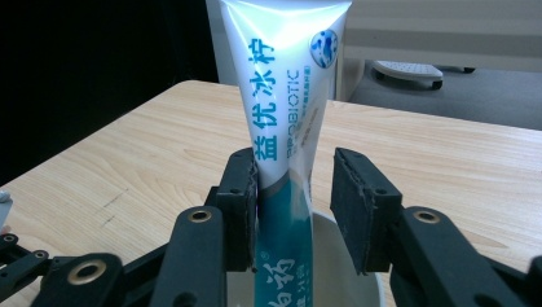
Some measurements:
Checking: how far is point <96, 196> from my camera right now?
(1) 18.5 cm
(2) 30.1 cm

(2)

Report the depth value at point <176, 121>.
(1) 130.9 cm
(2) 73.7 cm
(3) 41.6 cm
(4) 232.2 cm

(3)

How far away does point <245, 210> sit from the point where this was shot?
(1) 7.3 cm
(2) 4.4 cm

(1)

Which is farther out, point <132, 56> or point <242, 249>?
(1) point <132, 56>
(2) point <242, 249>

(1)

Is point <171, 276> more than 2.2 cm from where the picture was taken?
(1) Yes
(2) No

(1)

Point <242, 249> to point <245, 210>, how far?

1.2 cm

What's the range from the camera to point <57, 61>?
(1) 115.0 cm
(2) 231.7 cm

(1)

